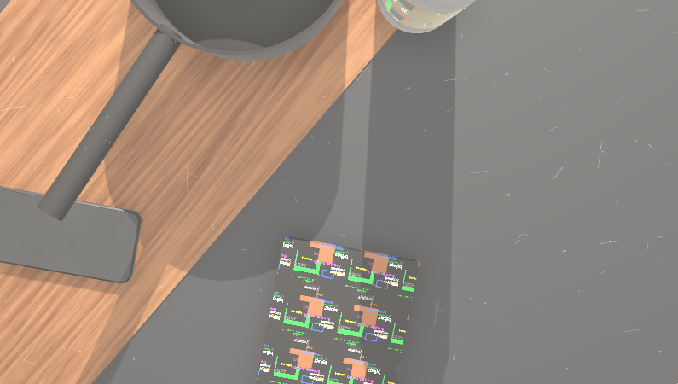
**Who's farther from the camera here, pixel [292, 94] or pixel [95, 148]?**
Pixel [292, 94].

**What is the true 3D distance from pixel [292, 94] to the phone @ [60, 244]? A rough figure will do.**
259 mm.

**Work out how far the phone @ [60, 244] is from the camera's viewpoint. A rough figure will do.**
743 mm.

**camera to pixel [349, 306] distance pls
A rough figure will do.**
754 mm.

**Depth estimate for pixel [671, 141], please. A rough figure will do.**
760 mm.

**Give me the range from the camera to pixel [645, 302]. A rough figure will do.**
775 mm.

**What depth does the camera see pixel [102, 266] at? A rough figure will do.**
746 mm.

